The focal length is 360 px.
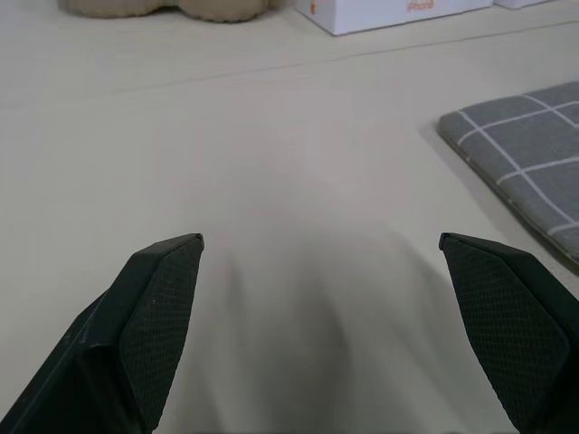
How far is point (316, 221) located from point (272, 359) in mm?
60

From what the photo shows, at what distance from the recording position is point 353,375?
10.9 cm

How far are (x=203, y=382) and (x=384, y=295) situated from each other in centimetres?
6.6

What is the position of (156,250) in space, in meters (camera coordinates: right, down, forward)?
(-0.030, 0.007, 0.081)

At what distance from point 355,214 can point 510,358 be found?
3.52 inches

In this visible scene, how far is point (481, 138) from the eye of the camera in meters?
0.178

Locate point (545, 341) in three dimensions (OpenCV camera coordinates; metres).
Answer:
(0.045, 0.021, 0.062)

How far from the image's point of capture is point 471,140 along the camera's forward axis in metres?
0.181

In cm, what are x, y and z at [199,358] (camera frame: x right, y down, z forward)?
(-2.8, 4.4, 11.2)

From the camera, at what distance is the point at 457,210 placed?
0.155 metres

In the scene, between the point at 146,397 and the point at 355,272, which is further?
the point at 355,272

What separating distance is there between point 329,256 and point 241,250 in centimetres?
3.4

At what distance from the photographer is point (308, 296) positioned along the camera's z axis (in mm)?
128

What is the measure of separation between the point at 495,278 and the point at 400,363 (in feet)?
0.151

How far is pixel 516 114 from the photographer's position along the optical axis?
0.186 metres

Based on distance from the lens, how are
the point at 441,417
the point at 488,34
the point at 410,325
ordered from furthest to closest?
1. the point at 488,34
2. the point at 410,325
3. the point at 441,417

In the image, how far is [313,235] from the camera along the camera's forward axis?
14.6 centimetres

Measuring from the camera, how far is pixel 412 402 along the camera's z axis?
0.331ft

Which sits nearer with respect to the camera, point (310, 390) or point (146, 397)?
point (146, 397)

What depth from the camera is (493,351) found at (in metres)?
0.076

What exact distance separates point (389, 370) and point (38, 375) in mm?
90

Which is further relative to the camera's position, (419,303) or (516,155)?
(516,155)

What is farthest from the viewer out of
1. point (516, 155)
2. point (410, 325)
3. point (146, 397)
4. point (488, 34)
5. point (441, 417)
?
point (488, 34)
